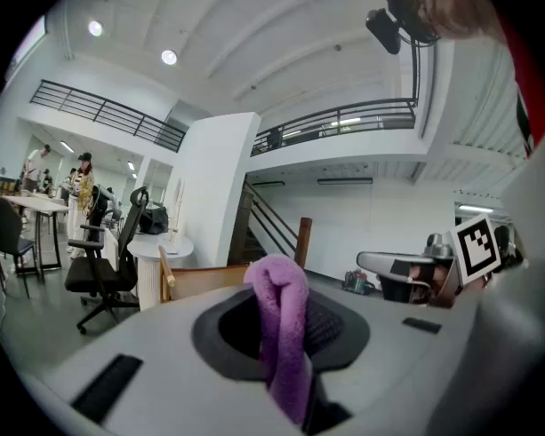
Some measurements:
Could you estimate how far the spot at pixel (364, 215) is from the camera? No need to be exact.

251 centimeters

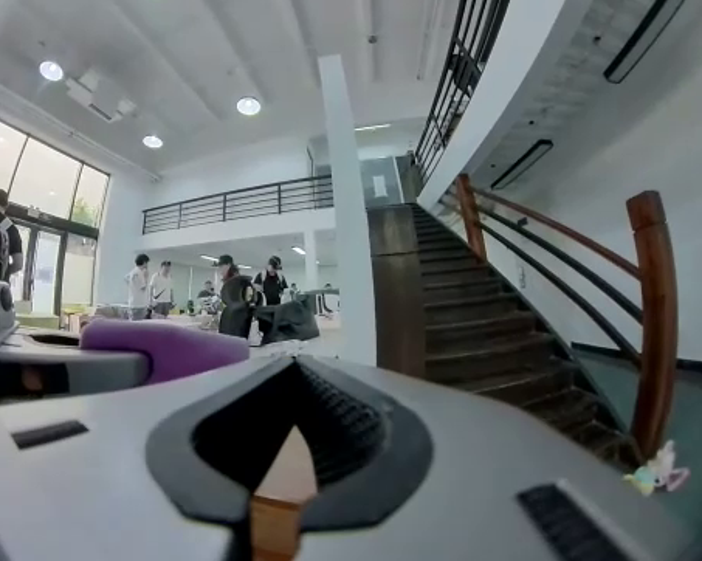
Could you estimate how far the spot at pixel (93, 225) is from the camera? No need to be exact.

333 centimeters

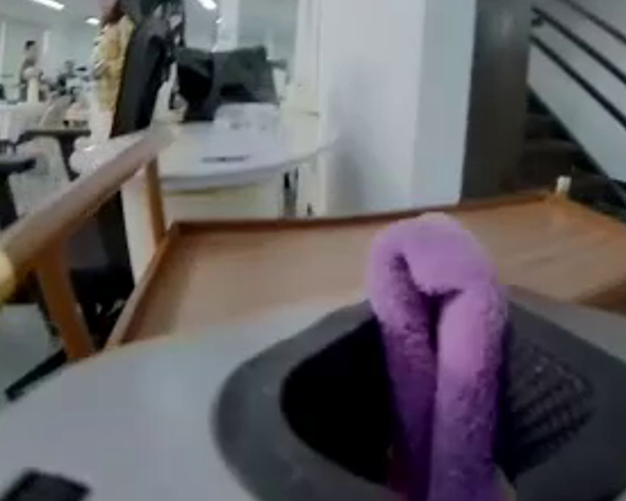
Could you estimate how far the spot at pixel (408, 89) is from the camera? No need to be exact.

53 centimeters

